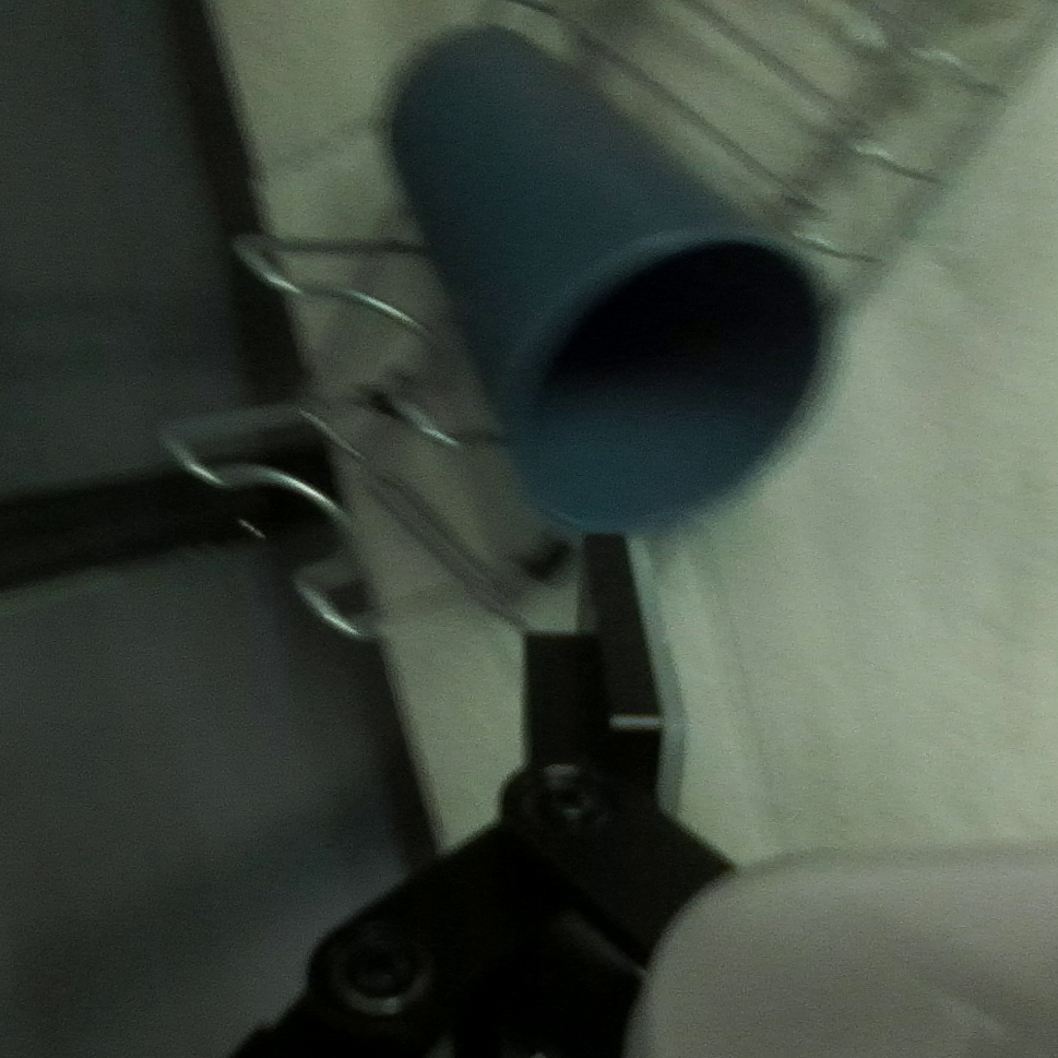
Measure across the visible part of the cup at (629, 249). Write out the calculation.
True size ≈ 7.4 cm
Edges: (458, 323), (734, 204)
Apparent size = √((734 − 458)² + (323 − 204)²) = 301 px
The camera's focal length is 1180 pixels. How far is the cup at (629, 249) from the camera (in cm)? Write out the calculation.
Depth = focal length × true size / apparent size = 1180 × 7.4 / 301 = 29.0 cm
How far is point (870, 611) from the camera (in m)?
0.382
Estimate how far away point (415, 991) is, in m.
0.093
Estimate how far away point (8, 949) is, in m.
0.421
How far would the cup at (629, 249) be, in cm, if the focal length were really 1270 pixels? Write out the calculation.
Depth = focal length × true size / apparent size = 1270 × 7.4 / 301 = 31.2 cm
